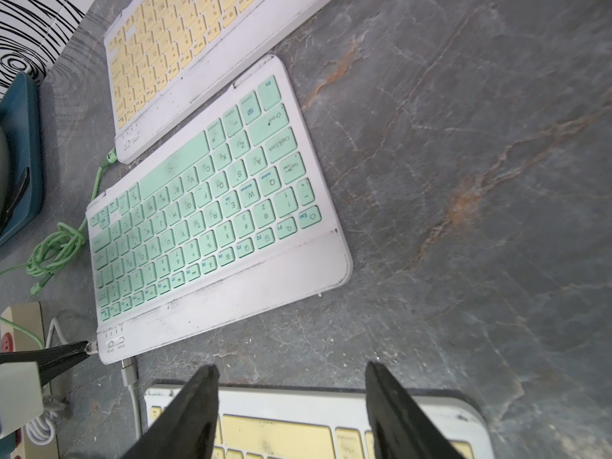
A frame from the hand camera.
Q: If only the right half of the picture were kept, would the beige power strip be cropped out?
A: yes
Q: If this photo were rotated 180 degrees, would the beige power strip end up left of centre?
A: no
